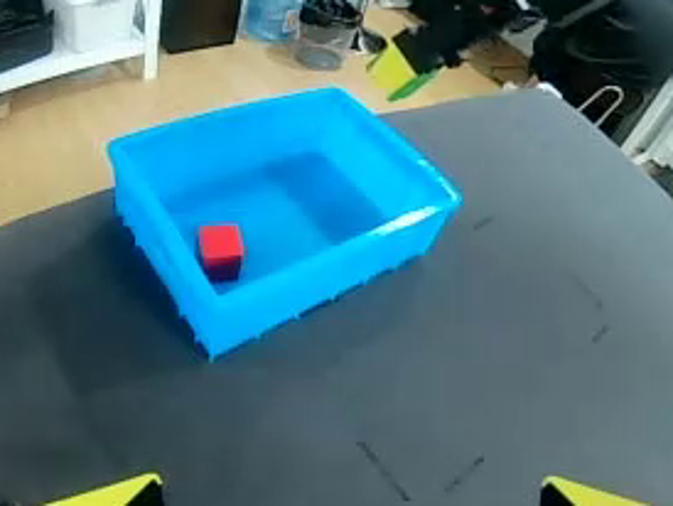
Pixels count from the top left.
Q1. Work out how far point (x=254, y=416) is from the camera's viewpoint. Give it in cm. Leave out the unit.
A1. 31.5

Q2. I'd like the distance from the camera to the red cube at (x=222, y=254). Give it in cm. Leave out the unit.
A2. 35.3

Q3. how far apart the red cube at (x=222, y=254) and the box at (x=300, y=286)
Give it in cm. Leave out the unit.
A3. 6.2

Q4. What's the straight distance from point (x=254, y=416) over to point (x=251, y=62)? Give it in cm. Leave out the unit.
A4. 191.7

